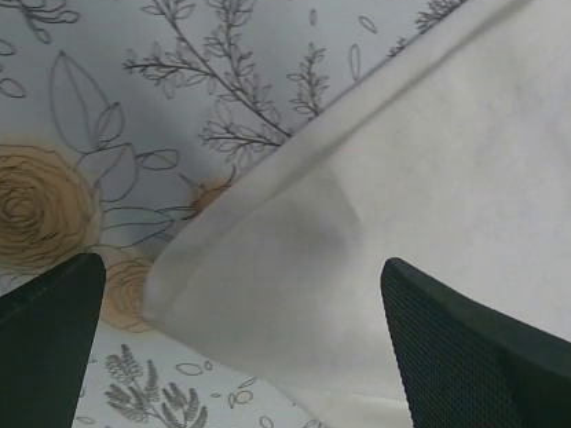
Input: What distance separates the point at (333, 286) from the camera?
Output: The camera is 172 mm from the point at (333, 286).
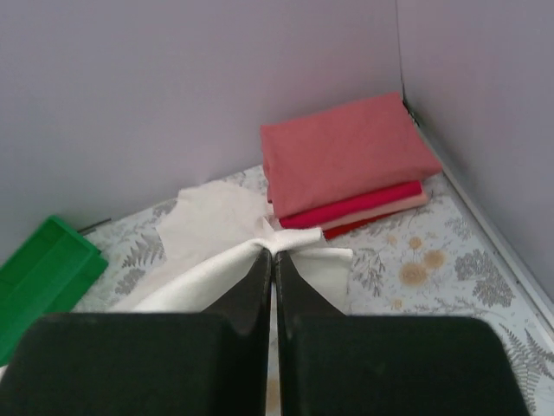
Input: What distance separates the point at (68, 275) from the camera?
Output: The camera is 789 mm from the point at (68, 275).
